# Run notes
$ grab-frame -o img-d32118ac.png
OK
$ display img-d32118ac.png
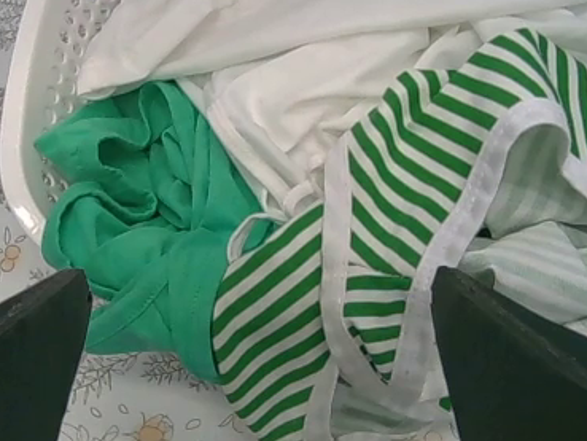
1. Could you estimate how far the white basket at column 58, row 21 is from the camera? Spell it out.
Three hundred eighteen millimetres.
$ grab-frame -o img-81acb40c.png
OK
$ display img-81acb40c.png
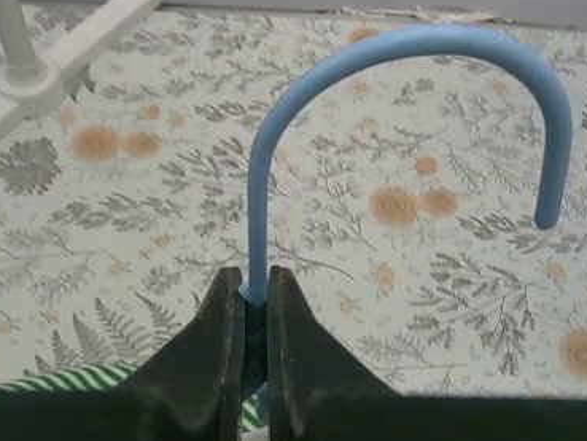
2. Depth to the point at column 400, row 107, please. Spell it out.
Five hundred eighty-nine millimetres.
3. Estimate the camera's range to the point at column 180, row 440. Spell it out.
Forty-three millimetres.
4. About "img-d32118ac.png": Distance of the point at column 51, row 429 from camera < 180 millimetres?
Yes.
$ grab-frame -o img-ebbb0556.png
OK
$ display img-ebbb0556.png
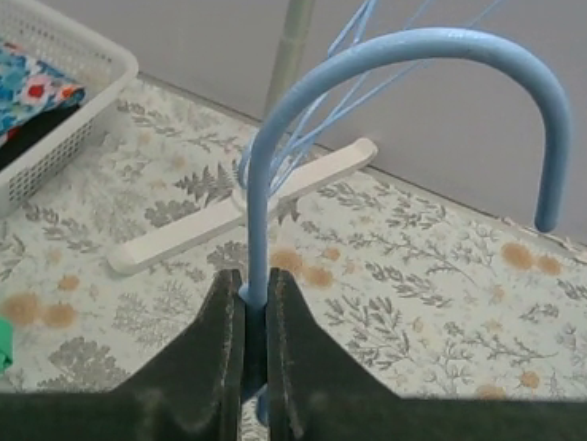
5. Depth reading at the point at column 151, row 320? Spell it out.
Six hundred forty-seven millimetres.
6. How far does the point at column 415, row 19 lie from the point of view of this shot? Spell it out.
Six hundred eighty-six millimetres.
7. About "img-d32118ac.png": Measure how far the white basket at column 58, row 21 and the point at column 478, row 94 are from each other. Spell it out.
Two hundred eighteen millimetres.
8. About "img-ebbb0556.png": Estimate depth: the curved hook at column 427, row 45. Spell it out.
Ninety-eight millimetres.
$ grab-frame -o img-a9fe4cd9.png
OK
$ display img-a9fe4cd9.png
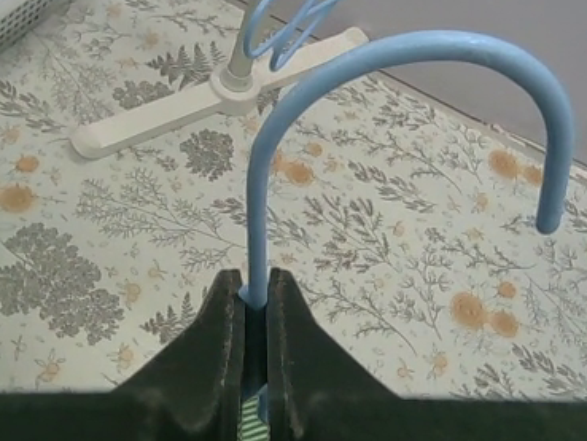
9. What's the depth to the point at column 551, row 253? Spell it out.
Seven hundred six millimetres.
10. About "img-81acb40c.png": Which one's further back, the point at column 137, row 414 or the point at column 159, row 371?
The point at column 159, row 371.
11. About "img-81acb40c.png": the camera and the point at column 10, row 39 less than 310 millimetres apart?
No.
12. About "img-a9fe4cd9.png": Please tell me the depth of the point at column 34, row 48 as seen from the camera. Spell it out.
Six hundred fifty-five millimetres.
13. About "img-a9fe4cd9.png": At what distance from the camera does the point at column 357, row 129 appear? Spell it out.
Seven hundred sixteen millimetres.
